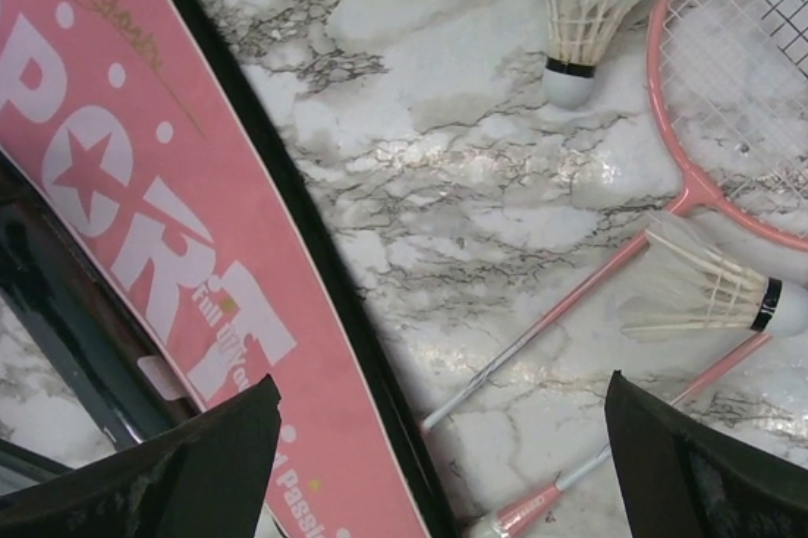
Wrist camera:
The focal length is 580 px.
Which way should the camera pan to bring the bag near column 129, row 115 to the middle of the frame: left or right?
left

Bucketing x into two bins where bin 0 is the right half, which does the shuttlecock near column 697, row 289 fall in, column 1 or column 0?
column 0

